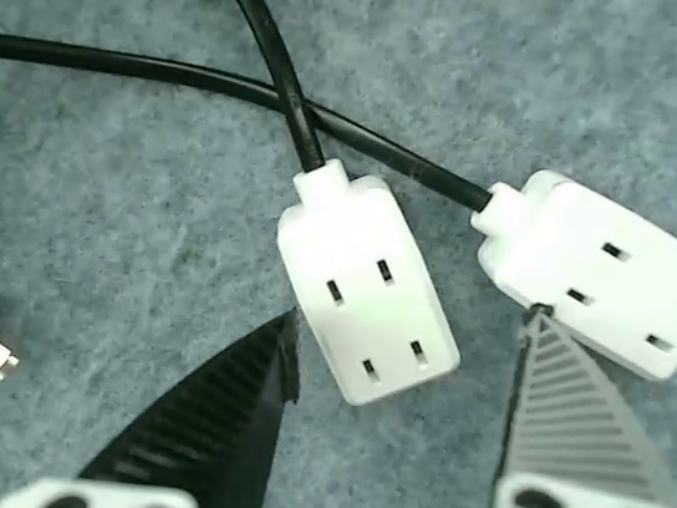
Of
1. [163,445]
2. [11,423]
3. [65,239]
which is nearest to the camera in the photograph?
[163,445]

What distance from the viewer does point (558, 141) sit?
13.2cm

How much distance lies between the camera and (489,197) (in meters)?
0.127

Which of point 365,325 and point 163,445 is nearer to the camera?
point 163,445

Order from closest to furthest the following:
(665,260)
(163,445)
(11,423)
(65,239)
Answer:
(163,445) → (665,260) → (65,239) → (11,423)

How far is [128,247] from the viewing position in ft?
0.478

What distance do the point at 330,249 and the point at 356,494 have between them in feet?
0.289

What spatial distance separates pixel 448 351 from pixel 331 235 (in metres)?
0.039

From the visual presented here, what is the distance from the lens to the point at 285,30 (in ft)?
0.414

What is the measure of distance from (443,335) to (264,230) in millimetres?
51

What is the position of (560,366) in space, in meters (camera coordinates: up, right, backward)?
(-0.021, 0.041, -0.106)

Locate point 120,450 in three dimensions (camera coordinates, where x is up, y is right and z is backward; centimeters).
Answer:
(-3.0, -3.4, -8.6)

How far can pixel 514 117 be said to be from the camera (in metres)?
0.130

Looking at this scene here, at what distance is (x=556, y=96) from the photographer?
12.9 centimetres

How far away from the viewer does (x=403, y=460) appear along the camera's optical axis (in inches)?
6.51

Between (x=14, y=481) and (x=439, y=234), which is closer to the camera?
(x=439, y=234)

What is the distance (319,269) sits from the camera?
124 millimetres

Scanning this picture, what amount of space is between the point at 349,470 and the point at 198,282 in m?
0.072

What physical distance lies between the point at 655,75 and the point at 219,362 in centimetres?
11.3

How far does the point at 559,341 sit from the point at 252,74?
0.290 ft

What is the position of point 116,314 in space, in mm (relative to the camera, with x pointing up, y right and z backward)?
(-17, -61, -152)

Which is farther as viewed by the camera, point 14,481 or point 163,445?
point 14,481

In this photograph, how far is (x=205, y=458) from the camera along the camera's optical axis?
0.088 m
